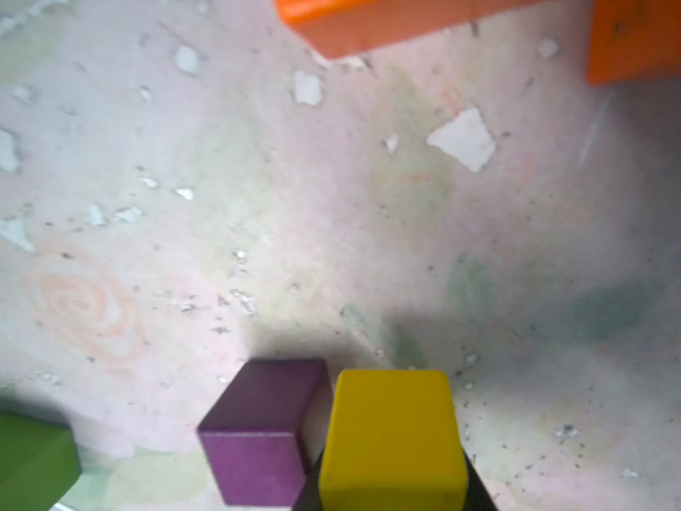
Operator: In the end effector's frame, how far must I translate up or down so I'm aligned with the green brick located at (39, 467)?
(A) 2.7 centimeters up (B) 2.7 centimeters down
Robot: (B)
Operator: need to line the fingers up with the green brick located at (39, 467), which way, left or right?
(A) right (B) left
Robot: (B)
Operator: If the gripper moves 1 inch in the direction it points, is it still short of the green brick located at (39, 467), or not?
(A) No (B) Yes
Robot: (A)
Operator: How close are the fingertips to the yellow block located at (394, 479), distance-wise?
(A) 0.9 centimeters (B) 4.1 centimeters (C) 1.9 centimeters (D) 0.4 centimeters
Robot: (B)
